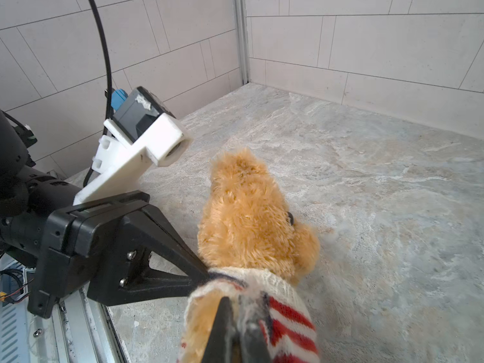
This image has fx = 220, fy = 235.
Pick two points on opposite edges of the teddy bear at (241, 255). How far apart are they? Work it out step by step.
True size: about 11.0 cm
Opposite edges: (199, 255), (318, 255)
Size in the image = 318 - 199 = 119 px
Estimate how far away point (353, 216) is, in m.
0.364
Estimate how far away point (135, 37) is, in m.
0.627
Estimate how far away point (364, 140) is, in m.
0.497
